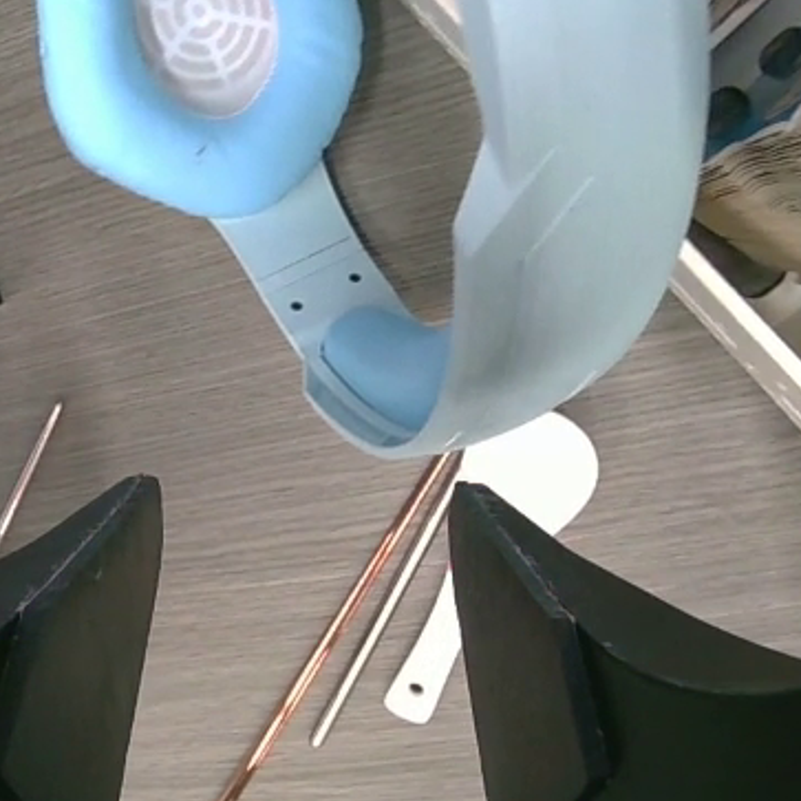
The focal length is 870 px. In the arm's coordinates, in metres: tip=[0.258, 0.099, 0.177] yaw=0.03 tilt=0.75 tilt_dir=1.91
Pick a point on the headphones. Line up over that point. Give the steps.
Headphones: at (197, 5)
Where the gripper would land: (391, 409)
Offset right in the picture ~ -0.068 m
Offset up in the picture ~ 0.113 m
Picture right, in the arm's axes = (cos(yaw), sin(yaw)) = (cos(0.03), sin(0.03)) = (1.000, 0.030)
Picture up, in the arm's axes = (-sin(yaw), cos(yaw)) = (-0.030, 1.000)
Move = offset right * picture right + offset up * picture up = -0.068 * (1.000, 0.030) + 0.113 * (-0.030, 1.000) = (-0.071, 0.111) m
New position = tip + move = (0.258, 0.099) + (-0.071, 0.111) = (0.187, 0.210) m
Distance to move = sqrt((-0.071)**2 + 0.111**2) = 0.132 m
Already lined up (within 0.02 m)? 0.132 >= 0.02, so no
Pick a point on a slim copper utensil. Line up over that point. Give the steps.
Slim copper utensil: at (285, 711)
Where the gripper would land: (391, 409)
Offset right in the picture ~ -0.054 m
Offset up in the picture ~ -0.141 m
Picture right, in the arm's axes = (cos(yaw), sin(yaw)) = (cos(0.03), sin(0.03)) = (1.000, 0.030)
Picture up, in the arm's axes = (-sin(yaw), cos(yaw)) = (-0.030, 1.000)
Move = offset right * picture right + offset up * picture up = -0.054 * (1.000, 0.030) + (-0.141) * (-0.030, 1.000) = (-0.050, -0.143) m
New position = tip + move = (0.258, 0.099) + (-0.050, -0.143) = (0.208, -0.044) m
Distance to move = sqrt((-0.050)**2 + (-0.143)**2) = 0.151 m
Already lined up (within 0.02 m)? 0.151 >= 0.02, so no
